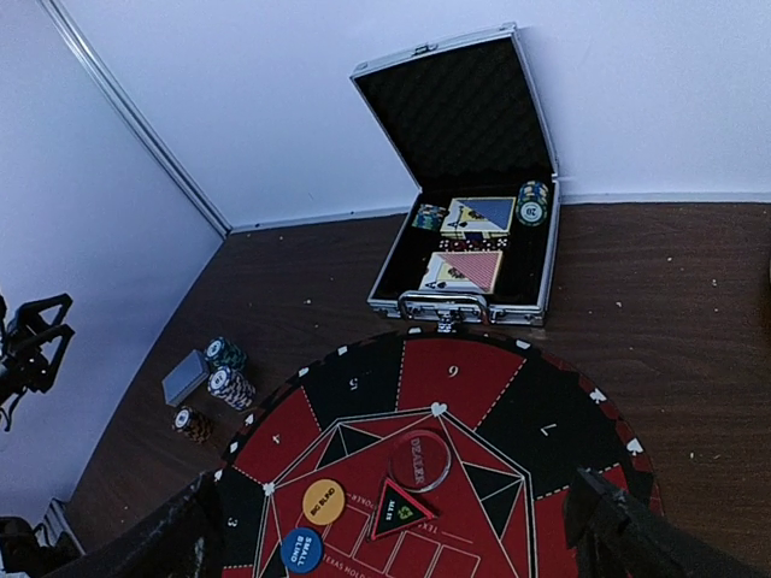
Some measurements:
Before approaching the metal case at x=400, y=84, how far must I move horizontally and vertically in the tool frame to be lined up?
right 0.7 centimeters / up 12.6 centimeters

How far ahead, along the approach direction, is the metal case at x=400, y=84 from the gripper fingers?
~43.1 centimeters

